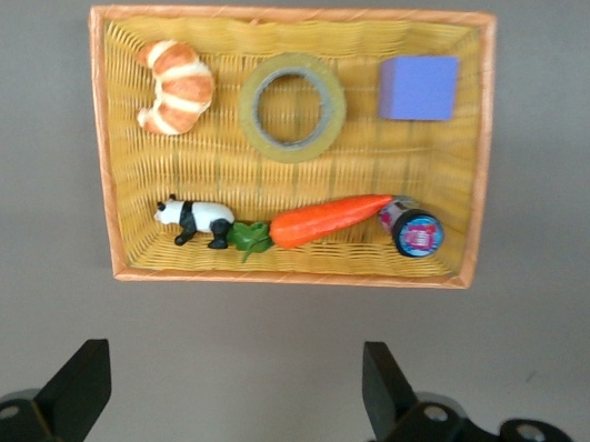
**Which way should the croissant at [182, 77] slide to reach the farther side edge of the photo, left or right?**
Right.

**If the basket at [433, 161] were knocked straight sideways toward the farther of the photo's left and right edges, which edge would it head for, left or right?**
Left.

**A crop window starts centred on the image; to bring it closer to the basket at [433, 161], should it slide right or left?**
Right.

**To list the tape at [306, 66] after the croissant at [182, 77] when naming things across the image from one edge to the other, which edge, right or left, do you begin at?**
Left.

